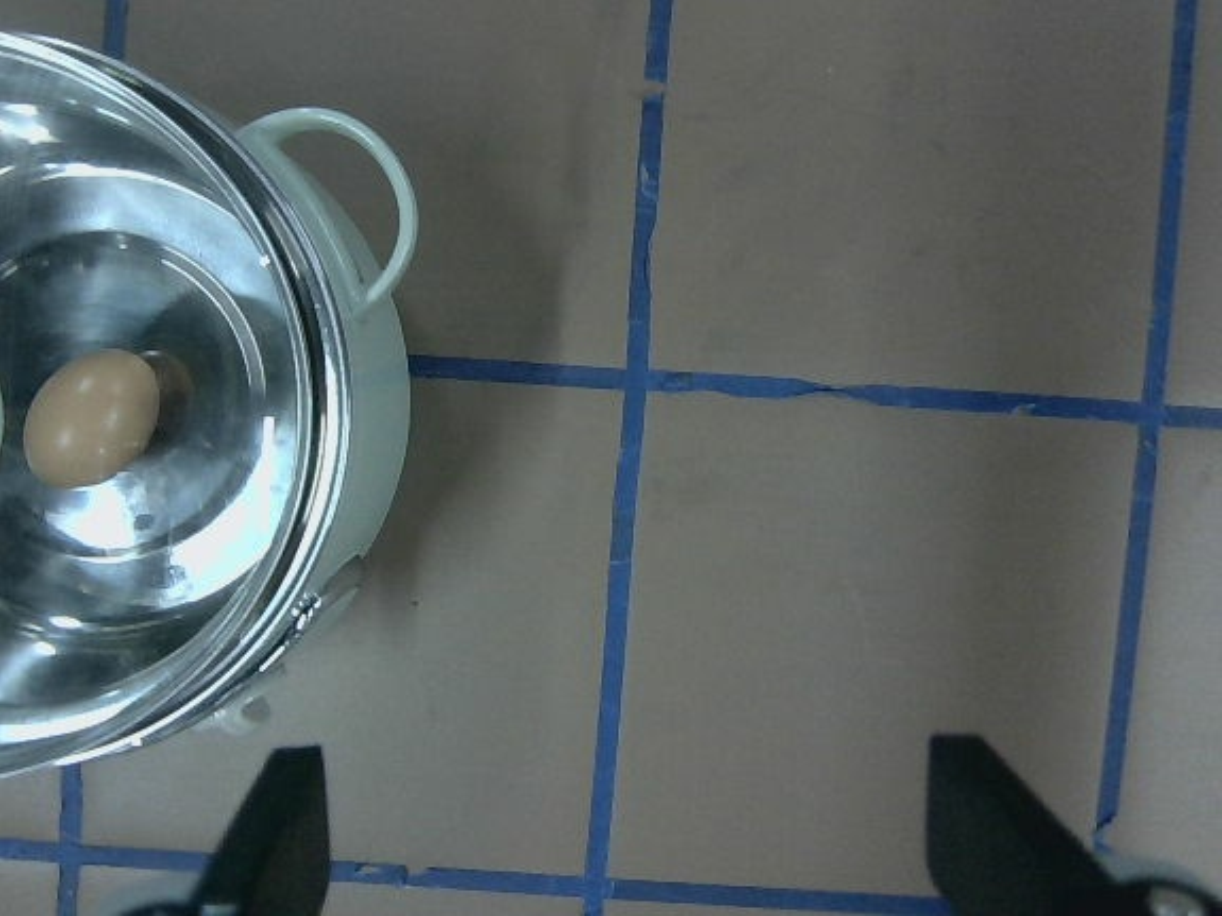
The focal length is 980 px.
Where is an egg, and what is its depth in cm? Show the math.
Position in the image: (96, 411)
Endpoints: (36, 473), (145, 364)
Apparent size = √((145 - 36)² + (473 - 364)²) = 154 px
Physical size ≈ 5.8 cm
Depth = focal length · physical size / apparent size = 980 · 5.8 / 154 = 36.9 cm
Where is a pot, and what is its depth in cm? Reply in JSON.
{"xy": [139, 383], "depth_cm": 37.0}
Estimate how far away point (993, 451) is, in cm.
44.7
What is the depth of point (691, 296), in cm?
44.3
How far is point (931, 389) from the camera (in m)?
0.446
